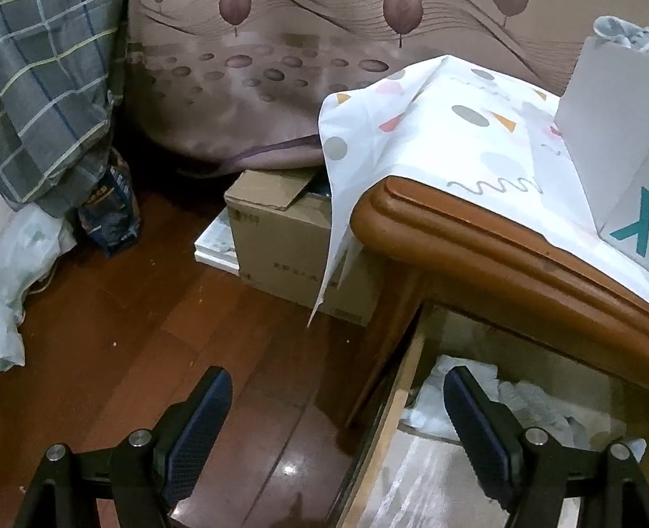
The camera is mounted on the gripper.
relative depth the surface at (262, 512) wrt the open wooden drawer at (372, 459) (cm): 20.3
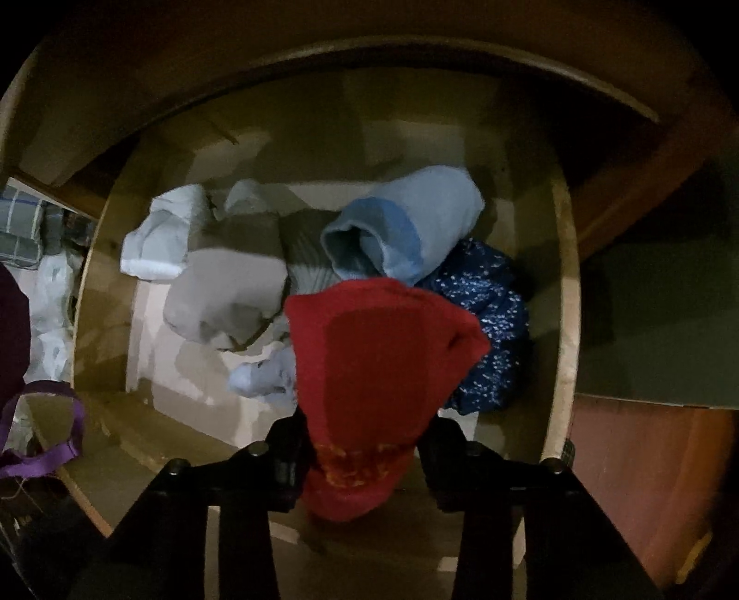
relative depth the light blue roll at (416, 222) wrt the red garment at (374, 369) (cm): 3.8
